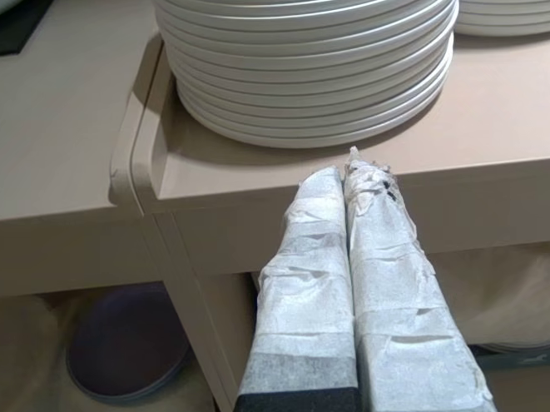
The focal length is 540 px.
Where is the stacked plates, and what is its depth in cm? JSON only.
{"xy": [305, 14], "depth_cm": 32.8}
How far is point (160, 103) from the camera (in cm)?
43.1
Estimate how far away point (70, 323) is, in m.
0.820
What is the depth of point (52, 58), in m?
0.567
